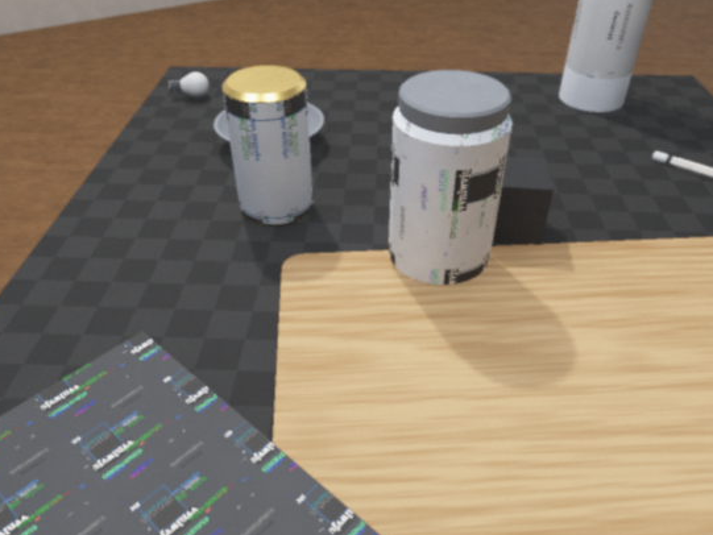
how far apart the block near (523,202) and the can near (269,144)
209 mm
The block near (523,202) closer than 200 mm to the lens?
No.
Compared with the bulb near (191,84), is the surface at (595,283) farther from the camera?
No.
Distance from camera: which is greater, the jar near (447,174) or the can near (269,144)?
The farther one is the can.
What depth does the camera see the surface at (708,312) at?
About 453 mm from the camera.
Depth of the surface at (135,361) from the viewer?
The camera is 378 mm from the surface at (135,361).
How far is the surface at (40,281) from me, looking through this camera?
Close to 488 mm.
